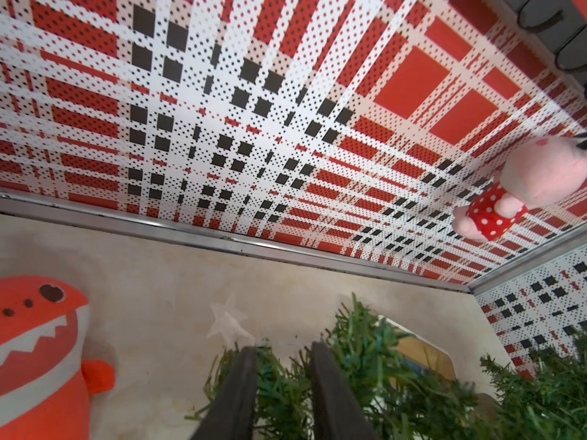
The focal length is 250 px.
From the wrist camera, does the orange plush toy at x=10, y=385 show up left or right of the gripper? Left.
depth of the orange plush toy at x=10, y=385 0.189 meters.
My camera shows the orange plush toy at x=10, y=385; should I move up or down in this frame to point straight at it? Down.
